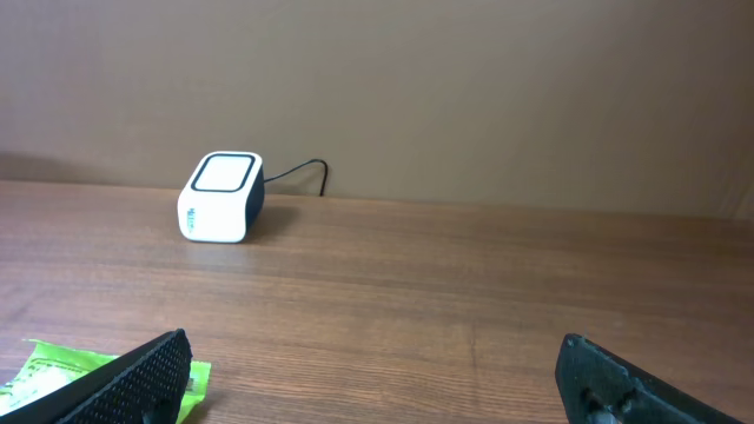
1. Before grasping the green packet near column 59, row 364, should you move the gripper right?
No
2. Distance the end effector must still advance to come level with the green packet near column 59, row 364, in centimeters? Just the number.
13.5
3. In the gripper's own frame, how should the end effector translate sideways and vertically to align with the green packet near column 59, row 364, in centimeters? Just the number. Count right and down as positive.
[-23.4, 14.9]
